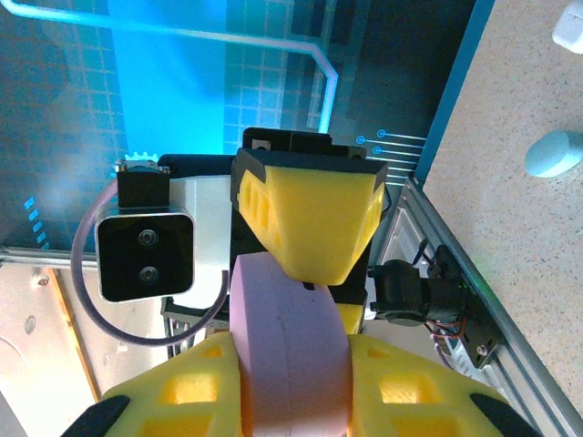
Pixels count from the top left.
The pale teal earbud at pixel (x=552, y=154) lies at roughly 372 mm from the camera.
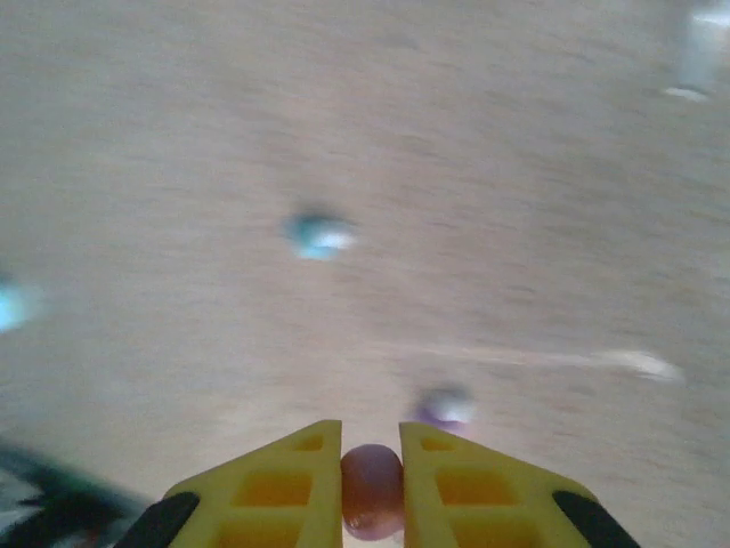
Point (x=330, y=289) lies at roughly 213 mm from the camera.
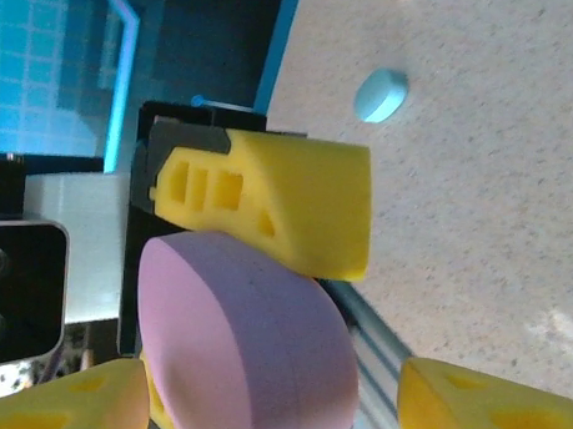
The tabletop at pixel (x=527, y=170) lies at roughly 361 mm from the camera.
